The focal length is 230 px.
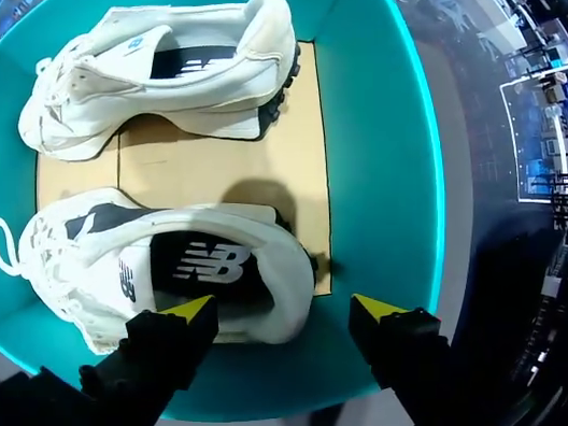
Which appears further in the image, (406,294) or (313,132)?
(313,132)

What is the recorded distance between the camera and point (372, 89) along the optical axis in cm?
12.9

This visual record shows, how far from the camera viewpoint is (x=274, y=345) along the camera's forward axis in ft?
0.489

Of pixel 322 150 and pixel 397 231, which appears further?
pixel 322 150

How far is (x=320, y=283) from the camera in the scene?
0.225 meters

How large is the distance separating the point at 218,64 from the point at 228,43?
2.1 cm

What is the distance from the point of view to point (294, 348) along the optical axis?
0.145 metres

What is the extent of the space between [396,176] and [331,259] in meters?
0.124

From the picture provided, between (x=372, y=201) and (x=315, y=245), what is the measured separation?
0.089 m

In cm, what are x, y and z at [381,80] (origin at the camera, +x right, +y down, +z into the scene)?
(6.2, -8.5, 11.8)

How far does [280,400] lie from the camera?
0.089 metres

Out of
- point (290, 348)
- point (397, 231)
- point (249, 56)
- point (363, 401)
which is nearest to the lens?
point (249, 56)

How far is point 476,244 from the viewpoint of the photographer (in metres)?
0.297

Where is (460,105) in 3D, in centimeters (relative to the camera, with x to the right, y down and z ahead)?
(31.1, -19.0, 27.8)

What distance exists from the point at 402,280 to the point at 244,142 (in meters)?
0.174

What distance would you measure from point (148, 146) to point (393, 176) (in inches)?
8.24

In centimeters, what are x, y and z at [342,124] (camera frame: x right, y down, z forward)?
(5.0, -7.5, 17.9)

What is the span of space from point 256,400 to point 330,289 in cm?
15.2

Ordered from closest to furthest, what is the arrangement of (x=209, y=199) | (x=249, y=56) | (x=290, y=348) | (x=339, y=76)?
(x=249, y=56) < (x=290, y=348) < (x=339, y=76) < (x=209, y=199)

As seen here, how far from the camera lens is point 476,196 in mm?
290

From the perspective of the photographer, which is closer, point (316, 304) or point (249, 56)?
point (249, 56)

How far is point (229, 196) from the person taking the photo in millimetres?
205

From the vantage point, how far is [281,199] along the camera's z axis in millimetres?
214
